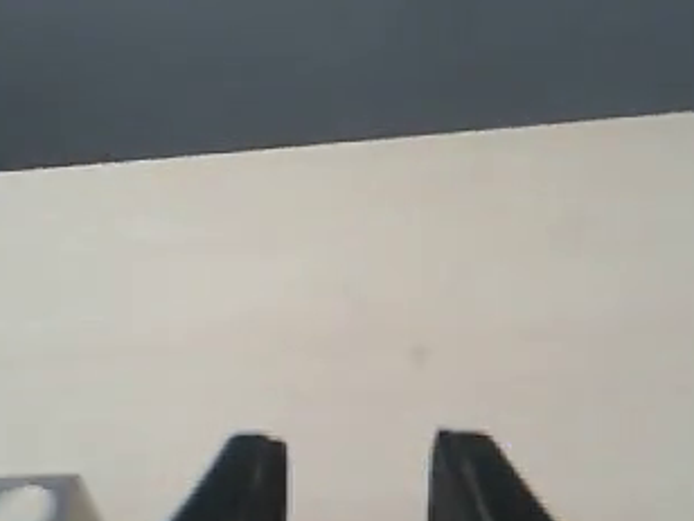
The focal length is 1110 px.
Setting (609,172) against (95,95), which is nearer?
(609,172)

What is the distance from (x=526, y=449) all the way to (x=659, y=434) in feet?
0.191

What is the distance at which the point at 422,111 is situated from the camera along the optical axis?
3.297ft

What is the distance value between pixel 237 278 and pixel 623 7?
46.3 cm

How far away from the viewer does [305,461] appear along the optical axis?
51.1 cm

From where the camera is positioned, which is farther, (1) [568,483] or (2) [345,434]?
(2) [345,434]

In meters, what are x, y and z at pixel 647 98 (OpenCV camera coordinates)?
(0.263, -0.142, 0.964)

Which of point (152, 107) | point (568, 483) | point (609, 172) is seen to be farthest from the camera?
point (152, 107)

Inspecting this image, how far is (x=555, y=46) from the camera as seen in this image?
0.938m

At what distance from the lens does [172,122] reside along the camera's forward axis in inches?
41.28

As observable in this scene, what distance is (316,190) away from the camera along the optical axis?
0.656 metres

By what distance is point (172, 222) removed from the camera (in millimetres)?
658

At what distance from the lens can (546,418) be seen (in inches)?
19.90

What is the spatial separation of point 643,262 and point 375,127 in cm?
49.1

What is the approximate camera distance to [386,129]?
3.361 feet

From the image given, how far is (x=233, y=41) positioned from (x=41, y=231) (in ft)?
1.177

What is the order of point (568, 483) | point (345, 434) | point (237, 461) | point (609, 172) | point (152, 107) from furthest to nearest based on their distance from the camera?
point (152, 107) > point (609, 172) > point (345, 434) > point (568, 483) > point (237, 461)

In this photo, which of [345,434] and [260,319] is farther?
[260,319]

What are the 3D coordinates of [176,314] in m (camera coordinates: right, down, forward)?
(-0.091, 0.029, 0.599)

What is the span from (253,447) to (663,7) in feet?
2.825

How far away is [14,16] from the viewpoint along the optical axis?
99.0 centimetres

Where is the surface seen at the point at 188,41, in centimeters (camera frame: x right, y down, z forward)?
(-14.1, -19.4, 98.1)

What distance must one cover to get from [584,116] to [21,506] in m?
0.698
